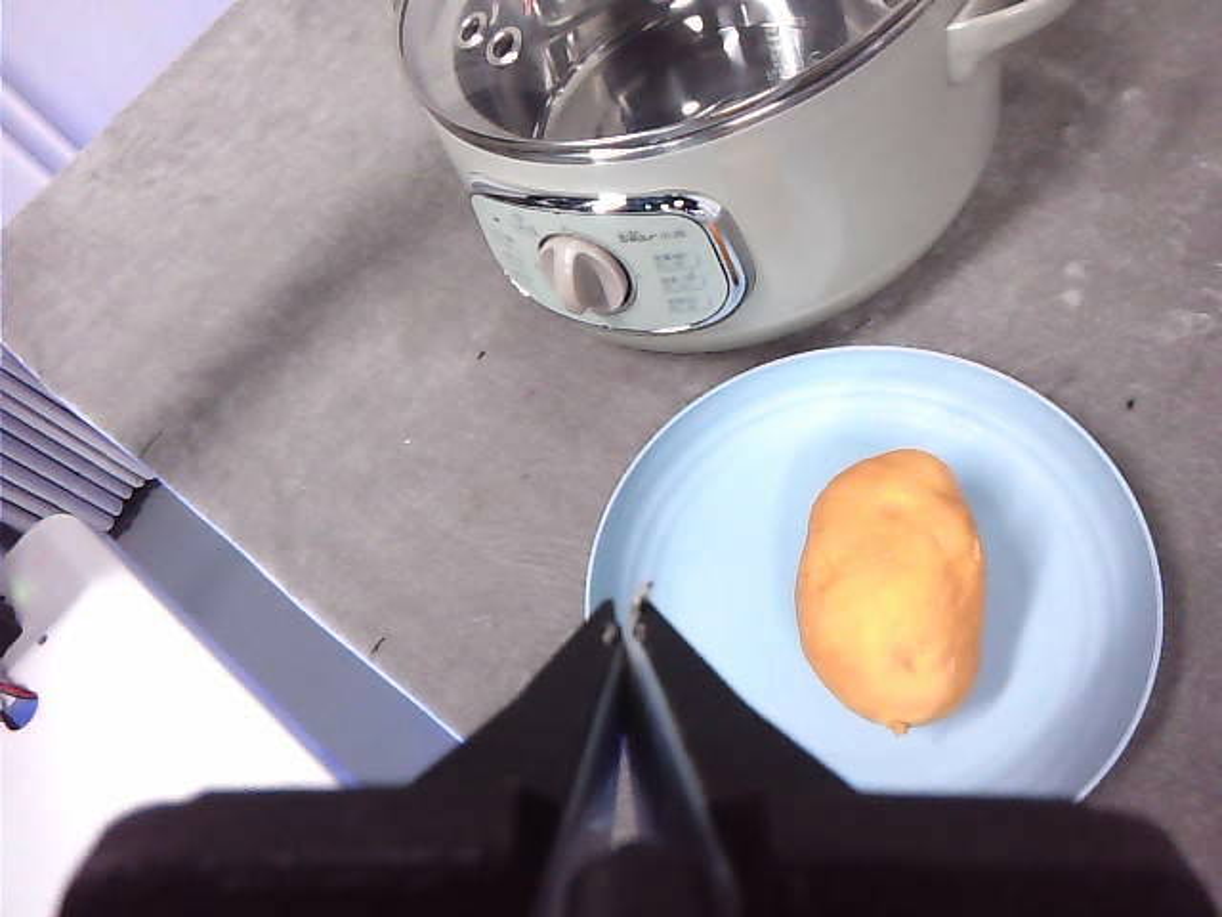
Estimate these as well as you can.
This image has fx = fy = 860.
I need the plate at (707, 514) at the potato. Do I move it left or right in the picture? right
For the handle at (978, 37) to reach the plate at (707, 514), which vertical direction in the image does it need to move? down
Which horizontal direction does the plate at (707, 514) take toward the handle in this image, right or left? right
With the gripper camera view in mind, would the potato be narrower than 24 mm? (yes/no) no
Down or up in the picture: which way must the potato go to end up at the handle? up
